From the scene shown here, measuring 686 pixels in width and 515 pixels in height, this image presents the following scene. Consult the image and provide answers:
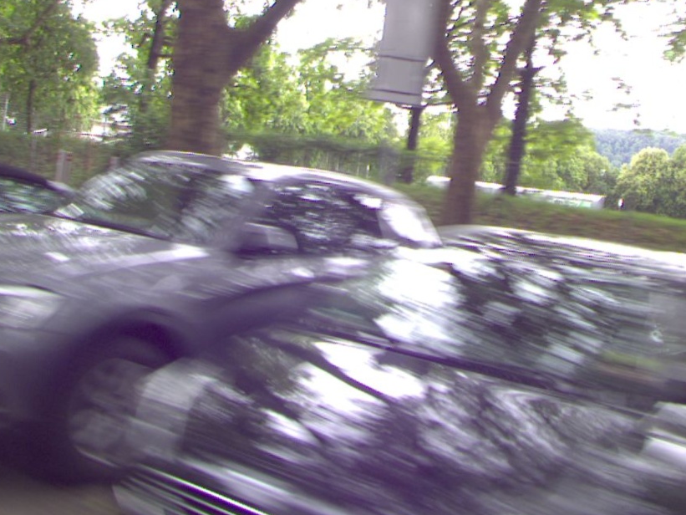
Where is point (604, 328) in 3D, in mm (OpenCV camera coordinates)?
(1593, 414, 5023)

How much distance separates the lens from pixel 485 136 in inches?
612

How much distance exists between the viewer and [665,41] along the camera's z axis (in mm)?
31051

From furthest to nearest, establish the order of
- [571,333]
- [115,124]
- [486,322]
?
[115,124]
[571,333]
[486,322]

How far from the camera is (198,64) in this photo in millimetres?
9242

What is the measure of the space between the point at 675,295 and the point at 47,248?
2.85 metres

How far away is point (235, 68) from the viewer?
9469 mm

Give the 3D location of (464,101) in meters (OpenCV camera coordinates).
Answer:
(2.27, -2.82, 15.26)

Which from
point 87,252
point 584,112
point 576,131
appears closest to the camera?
point 87,252

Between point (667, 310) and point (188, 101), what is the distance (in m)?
6.98

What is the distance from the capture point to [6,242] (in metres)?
4.09

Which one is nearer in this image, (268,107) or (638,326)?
(638,326)

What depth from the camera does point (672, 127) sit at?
29.9 metres

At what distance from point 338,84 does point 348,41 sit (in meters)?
1.97

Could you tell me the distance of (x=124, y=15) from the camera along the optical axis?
139ft

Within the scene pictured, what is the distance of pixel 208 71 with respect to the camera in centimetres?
923

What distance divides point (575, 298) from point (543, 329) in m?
0.68

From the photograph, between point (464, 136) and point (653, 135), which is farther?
point (653, 135)

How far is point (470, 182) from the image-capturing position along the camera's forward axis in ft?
50.3

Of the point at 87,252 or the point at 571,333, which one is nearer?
the point at 87,252

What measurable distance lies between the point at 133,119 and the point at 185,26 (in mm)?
12858

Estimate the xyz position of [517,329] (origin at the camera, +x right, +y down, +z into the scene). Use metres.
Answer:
(0.94, 0.37, 4.44)

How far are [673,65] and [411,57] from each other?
22465 millimetres
